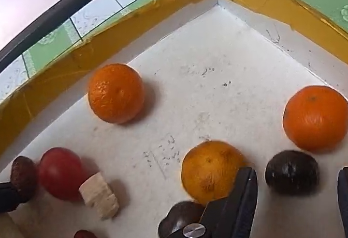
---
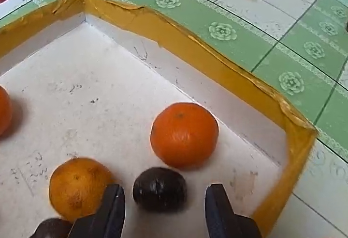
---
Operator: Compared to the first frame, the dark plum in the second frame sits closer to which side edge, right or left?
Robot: left
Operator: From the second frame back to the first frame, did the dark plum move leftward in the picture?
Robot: no
